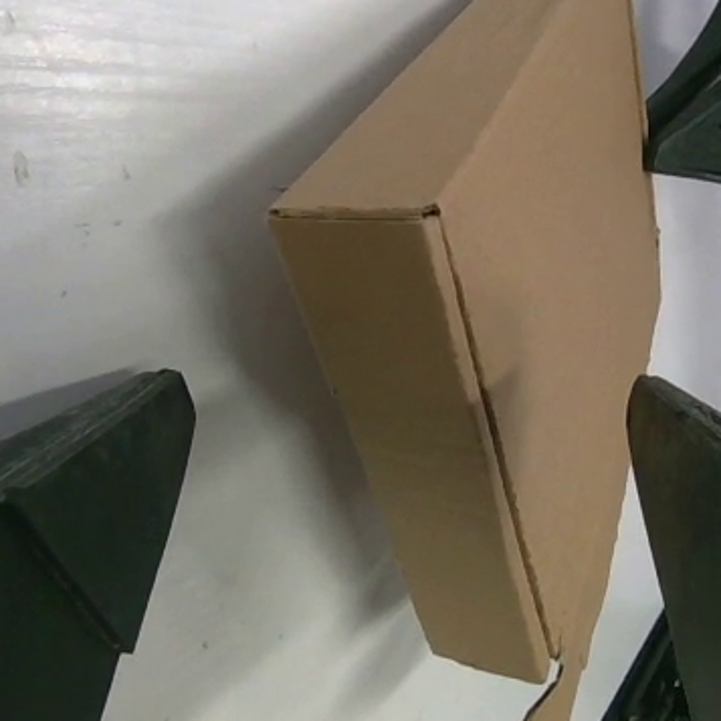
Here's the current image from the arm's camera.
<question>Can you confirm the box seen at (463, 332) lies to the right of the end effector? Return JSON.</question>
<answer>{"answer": true}</answer>
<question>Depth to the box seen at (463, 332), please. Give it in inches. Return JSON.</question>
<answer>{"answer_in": 5.5}</answer>
